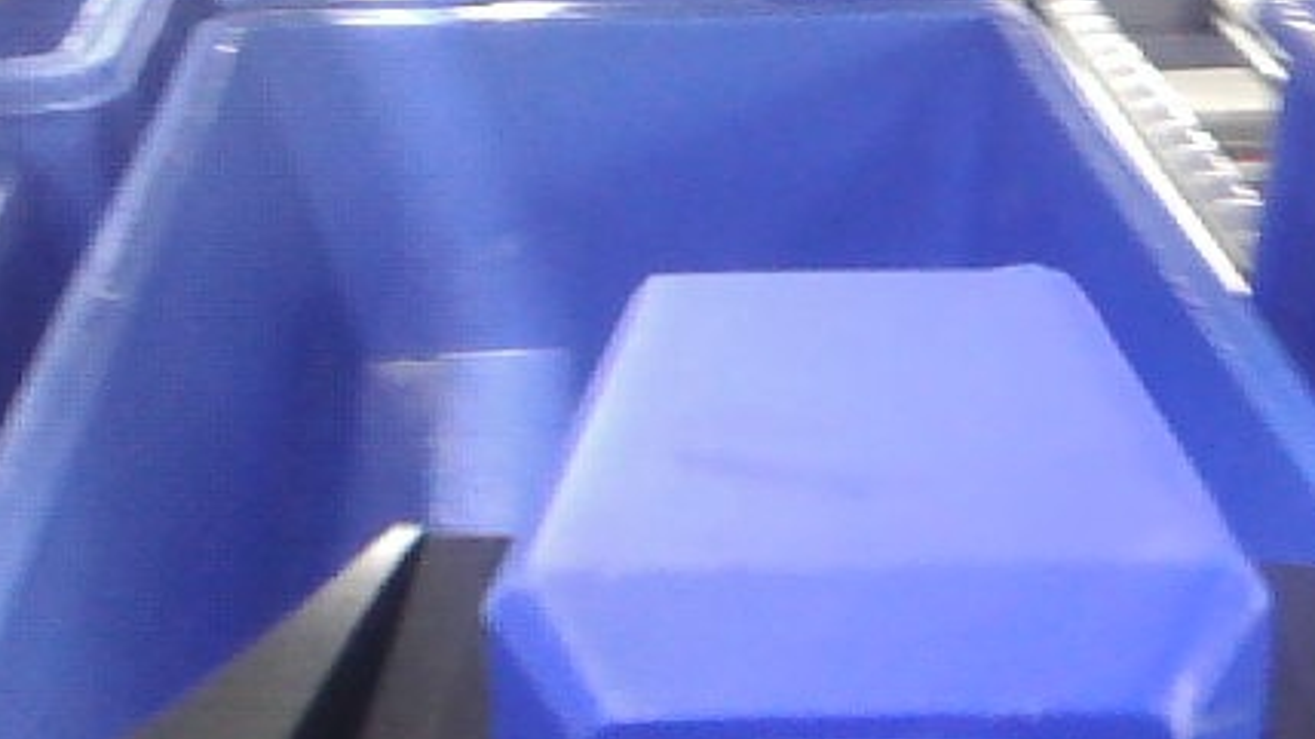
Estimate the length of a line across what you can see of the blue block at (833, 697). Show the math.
True size ≈ 4.2 cm
Opposite edges: (491, 697), (1264, 697)
Size in the image = 1264 − 491 = 773 px
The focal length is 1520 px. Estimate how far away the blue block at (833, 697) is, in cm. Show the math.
Depth = focal length × true size / size in the image = 1520 × 4.2 / 773 = 8.3 cm
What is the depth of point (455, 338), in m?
0.696
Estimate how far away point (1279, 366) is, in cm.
44.3
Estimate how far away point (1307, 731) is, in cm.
9.3
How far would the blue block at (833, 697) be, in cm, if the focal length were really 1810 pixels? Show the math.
Depth = focal length × true size / size in the image = 1810 × 4.2 / 773 = 9.8 cm
